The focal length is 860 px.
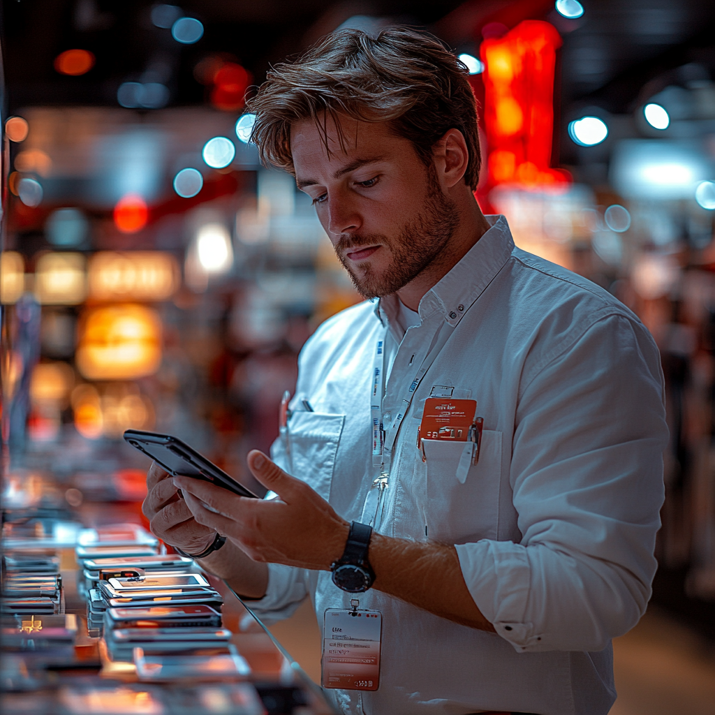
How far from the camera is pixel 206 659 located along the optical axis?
1.09 m

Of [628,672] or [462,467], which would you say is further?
[628,672]

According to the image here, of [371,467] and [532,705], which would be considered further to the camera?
[371,467]

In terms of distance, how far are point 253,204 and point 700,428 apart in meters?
5.00

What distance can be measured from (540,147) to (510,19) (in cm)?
62

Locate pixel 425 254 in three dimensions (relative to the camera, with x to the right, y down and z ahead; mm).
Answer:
(121, -183, 1531)

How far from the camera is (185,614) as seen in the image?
1259mm

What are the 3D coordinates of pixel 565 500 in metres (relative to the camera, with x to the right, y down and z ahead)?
(0.30, 0.20, 1.22)

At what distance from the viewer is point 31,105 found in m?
5.67

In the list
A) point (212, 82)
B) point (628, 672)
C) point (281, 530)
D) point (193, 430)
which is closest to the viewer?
point (281, 530)

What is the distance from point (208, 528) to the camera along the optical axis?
1570 mm

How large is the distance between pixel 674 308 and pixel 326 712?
17.6ft

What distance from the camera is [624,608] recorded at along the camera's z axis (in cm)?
121

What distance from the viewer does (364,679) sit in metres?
1.43

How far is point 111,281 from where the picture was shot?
28.1 feet

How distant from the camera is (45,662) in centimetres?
107

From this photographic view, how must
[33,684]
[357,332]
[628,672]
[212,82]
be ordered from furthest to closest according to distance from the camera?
1. [212,82]
2. [628,672]
3. [357,332]
4. [33,684]

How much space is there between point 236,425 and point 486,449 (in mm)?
7145

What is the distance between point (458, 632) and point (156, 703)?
596 mm

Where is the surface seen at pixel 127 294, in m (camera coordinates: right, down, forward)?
(-2.30, -0.63, 8.61)

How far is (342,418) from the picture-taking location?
169 centimetres

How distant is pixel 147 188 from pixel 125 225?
0.74 meters
